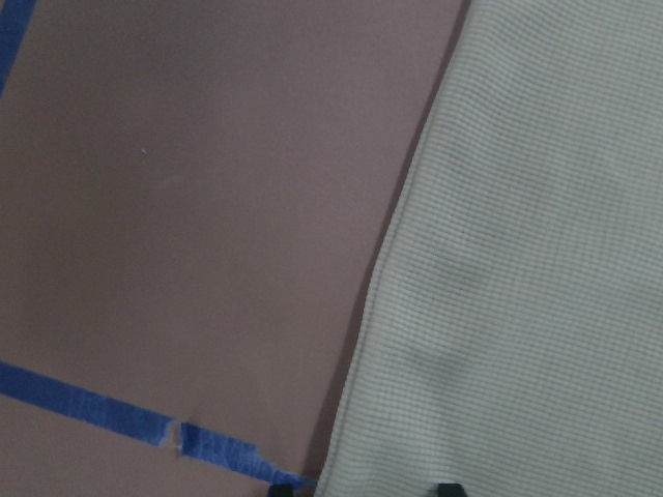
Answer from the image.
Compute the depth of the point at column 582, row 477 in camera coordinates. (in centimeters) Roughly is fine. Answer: 16
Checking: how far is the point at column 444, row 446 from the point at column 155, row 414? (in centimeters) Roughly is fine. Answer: 9
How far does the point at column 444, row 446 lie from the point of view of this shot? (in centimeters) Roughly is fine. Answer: 15
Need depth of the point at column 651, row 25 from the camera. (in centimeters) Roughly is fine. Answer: 16
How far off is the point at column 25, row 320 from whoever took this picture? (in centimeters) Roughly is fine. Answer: 16
